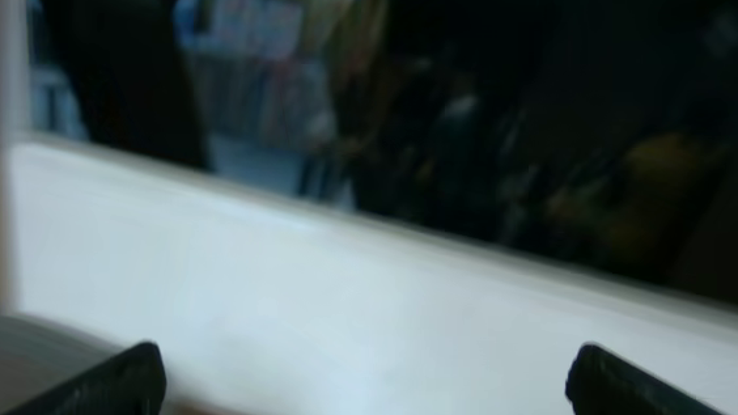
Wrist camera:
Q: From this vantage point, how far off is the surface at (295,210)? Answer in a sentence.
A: The depth is 23.9 inches.
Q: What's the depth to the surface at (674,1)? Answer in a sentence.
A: It's 19.1 inches away.
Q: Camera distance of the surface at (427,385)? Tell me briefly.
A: 25.5 inches, roughly.
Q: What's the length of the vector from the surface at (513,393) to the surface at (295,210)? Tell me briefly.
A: Around 16.8 inches, point to point.
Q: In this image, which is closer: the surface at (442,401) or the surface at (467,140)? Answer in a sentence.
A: That would be the surface at (467,140).
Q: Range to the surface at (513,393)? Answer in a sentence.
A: The surface at (513,393) sits about 24.9 inches away.
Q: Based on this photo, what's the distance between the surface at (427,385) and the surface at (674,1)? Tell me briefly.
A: About 23.2 inches.
